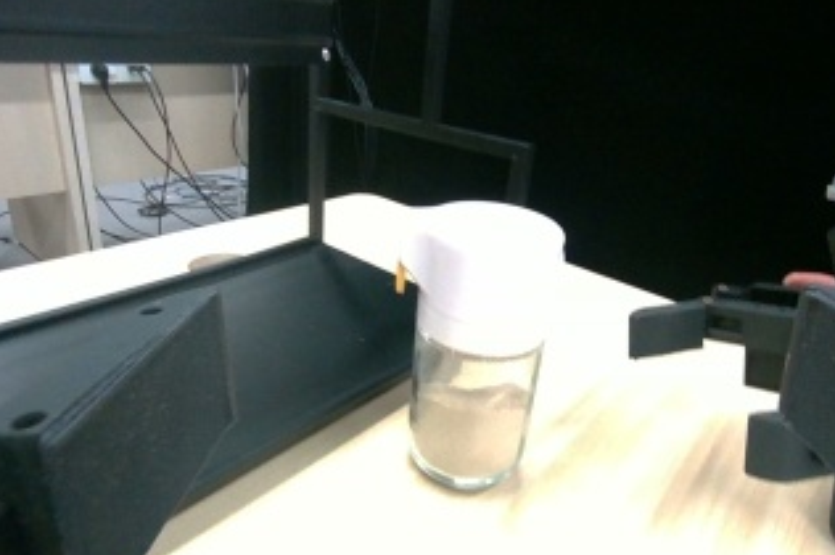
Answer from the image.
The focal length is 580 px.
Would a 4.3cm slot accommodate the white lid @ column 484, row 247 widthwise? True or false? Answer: False.
